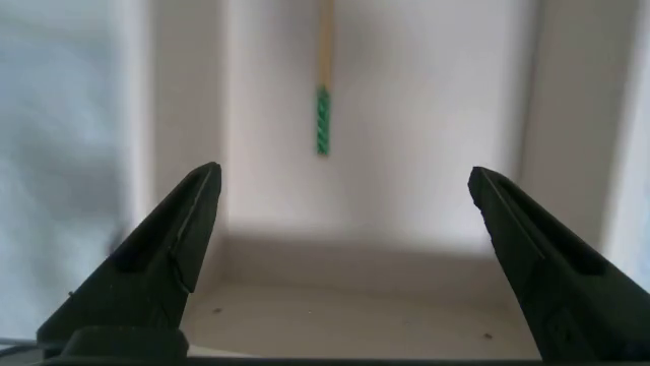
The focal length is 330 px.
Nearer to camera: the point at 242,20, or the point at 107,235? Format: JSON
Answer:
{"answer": "point at 242,20"}
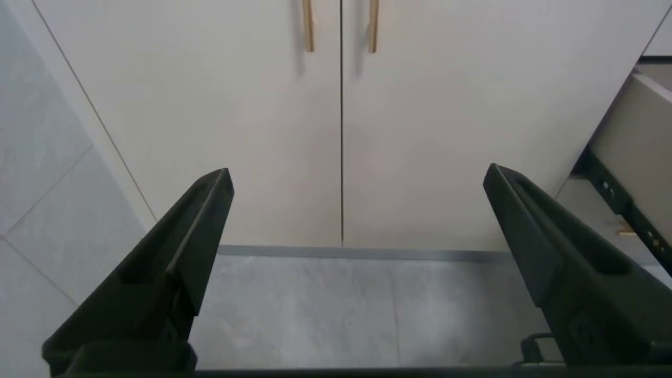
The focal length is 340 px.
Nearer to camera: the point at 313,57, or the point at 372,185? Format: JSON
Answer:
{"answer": "point at 313,57"}
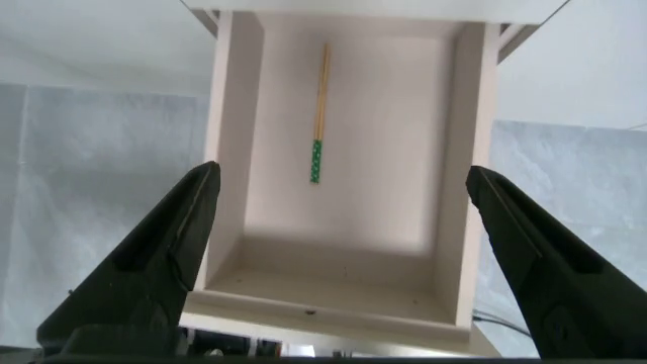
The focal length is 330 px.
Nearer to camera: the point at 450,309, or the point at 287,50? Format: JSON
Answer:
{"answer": "point at 450,309"}
